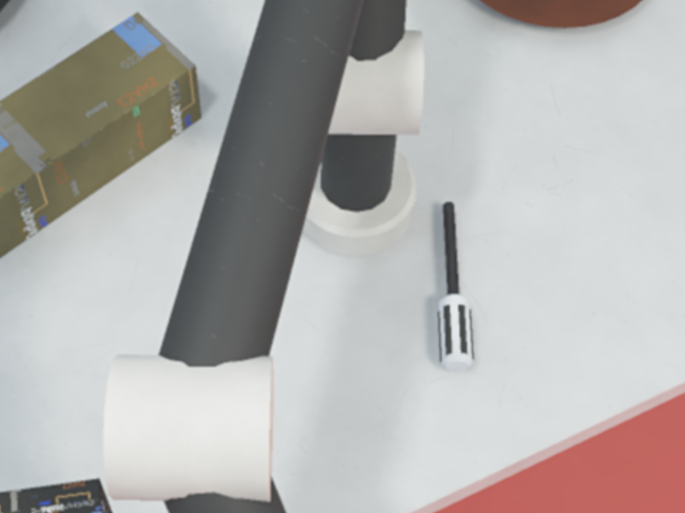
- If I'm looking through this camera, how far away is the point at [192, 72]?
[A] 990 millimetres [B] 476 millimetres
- [A]
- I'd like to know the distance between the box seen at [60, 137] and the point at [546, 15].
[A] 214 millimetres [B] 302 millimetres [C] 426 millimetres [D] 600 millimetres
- [C]
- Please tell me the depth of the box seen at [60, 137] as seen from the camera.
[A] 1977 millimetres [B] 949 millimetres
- [B]
